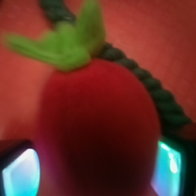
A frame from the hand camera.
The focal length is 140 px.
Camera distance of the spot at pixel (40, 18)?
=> 3.0 inches
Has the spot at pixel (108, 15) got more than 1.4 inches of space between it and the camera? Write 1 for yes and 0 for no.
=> 1
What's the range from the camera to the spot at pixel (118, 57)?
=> 3.1 inches
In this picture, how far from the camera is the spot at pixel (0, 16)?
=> 3.0 inches
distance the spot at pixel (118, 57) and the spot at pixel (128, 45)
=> 0.5 inches
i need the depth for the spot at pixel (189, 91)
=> 3.3 inches
